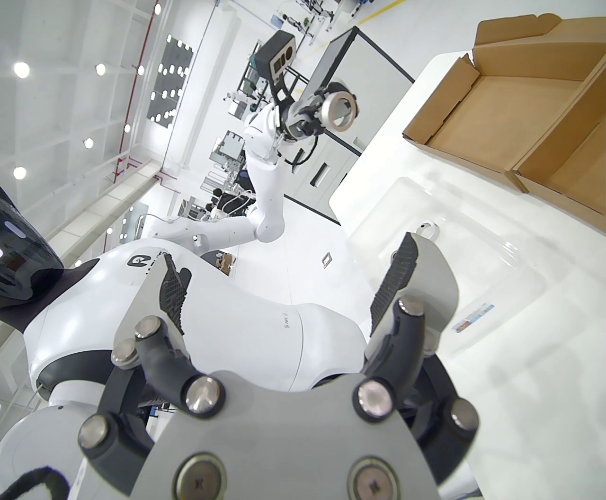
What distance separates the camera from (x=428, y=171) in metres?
0.536

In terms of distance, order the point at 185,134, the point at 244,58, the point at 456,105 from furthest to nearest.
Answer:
1. the point at 185,134
2. the point at 244,58
3. the point at 456,105

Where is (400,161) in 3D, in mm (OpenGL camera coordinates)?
(318, 237, -637)

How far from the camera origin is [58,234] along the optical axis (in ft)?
13.078

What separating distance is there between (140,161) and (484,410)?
674.6 cm

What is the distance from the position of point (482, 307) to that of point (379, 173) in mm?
501

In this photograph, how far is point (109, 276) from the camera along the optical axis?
351mm

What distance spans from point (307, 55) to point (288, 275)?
4.171 meters

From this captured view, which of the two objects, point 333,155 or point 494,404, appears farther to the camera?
point 333,155

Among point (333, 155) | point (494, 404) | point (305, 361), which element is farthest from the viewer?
point (333, 155)

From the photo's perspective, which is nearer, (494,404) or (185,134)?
(494,404)

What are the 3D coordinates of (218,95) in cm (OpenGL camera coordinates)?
(-146.2, 304.8, -455.6)

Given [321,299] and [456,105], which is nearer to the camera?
[456,105]

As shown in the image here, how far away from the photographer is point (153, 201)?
541.2cm

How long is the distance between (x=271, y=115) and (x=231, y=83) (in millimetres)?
5143

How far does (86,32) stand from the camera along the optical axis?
293.4cm

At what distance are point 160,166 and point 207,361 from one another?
6.244m

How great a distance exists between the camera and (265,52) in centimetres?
31.1

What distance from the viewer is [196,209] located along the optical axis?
522.3 cm

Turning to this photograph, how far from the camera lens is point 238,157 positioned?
14.431 ft

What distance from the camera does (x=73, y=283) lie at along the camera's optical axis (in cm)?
35.8

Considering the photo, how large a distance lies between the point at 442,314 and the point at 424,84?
88.2 centimetres

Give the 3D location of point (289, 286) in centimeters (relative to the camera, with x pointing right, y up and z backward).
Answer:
(-2.5, -45.3, -240.2)
